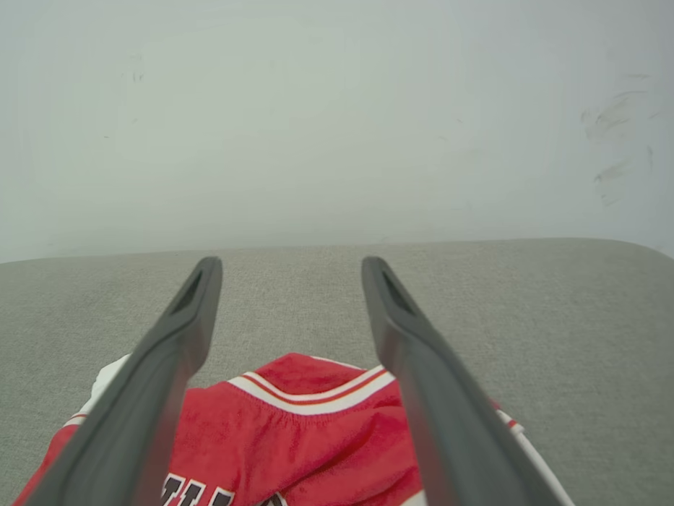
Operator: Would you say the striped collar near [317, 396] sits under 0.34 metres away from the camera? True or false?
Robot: True
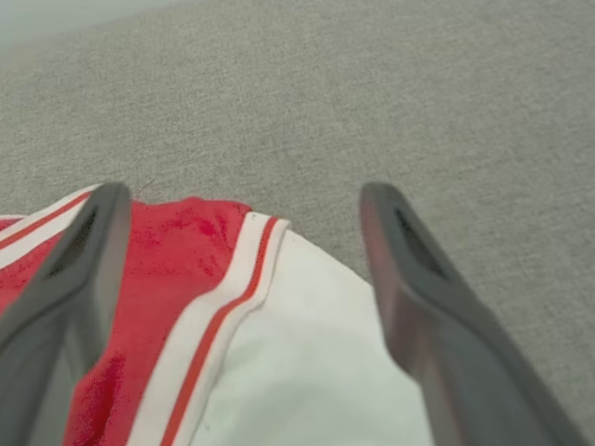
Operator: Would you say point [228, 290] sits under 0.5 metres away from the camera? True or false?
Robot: True
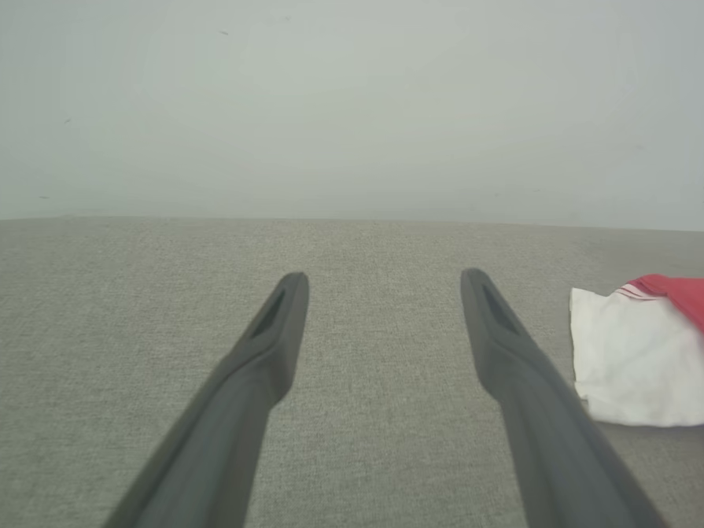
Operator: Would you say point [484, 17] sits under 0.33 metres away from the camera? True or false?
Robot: False
